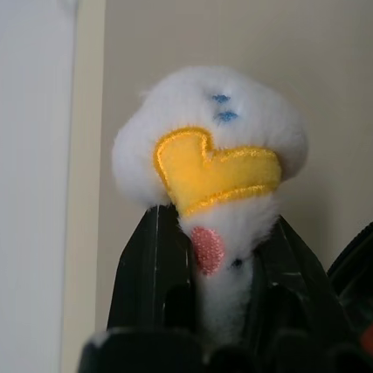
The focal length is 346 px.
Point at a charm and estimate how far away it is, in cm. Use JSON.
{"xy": [212, 150], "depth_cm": 6.7}
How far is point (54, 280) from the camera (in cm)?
63.6
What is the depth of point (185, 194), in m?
0.07
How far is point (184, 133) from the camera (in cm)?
7.1
